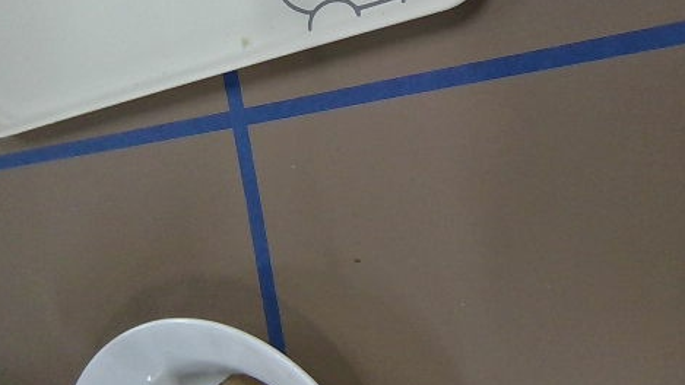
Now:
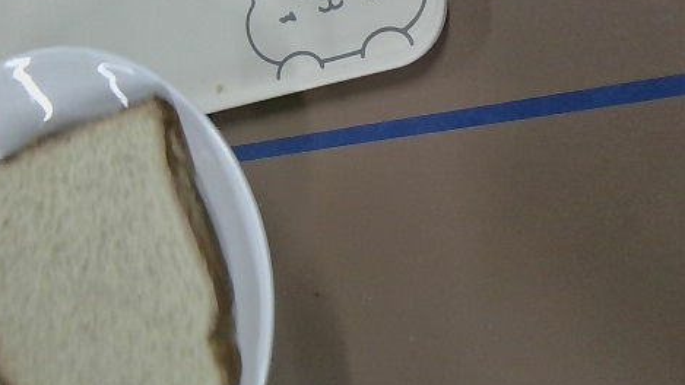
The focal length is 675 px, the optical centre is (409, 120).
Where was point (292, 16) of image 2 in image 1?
out of view
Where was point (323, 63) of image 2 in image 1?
[359, 10]
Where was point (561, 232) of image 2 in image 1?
[628, 184]
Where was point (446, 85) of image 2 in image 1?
[496, 28]
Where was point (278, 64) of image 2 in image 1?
[309, 13]
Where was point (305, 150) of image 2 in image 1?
[342, 106]
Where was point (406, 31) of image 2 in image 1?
out of view
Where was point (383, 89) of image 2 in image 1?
[426, 36]
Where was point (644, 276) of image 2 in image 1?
out of view
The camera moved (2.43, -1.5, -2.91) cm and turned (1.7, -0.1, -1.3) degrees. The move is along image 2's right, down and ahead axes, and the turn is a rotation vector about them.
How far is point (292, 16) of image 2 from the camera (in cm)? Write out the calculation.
In image 1: out of view, so can't triangulate
Depth ≈ 38.9 cm
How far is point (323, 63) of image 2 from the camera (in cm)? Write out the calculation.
In image 1: (359, 10)
Lens distortion: small
Corrected for the turn = (359, 10) rotated by (-1.7, 0.1, 1.3) degrees = (363, 29)
Shift in x = 363 - 323 = 40 px
Pixels from centre = 363 - 409 = -46 px
Depth = (focal length * move right - pixels from centre * move ahead) / shift = (675 * 2.43 - (-46) * (-2.91)) / 40 = (1640.25 - 133.86) / 40 = 1506.39 / 40 = 37.7 cm
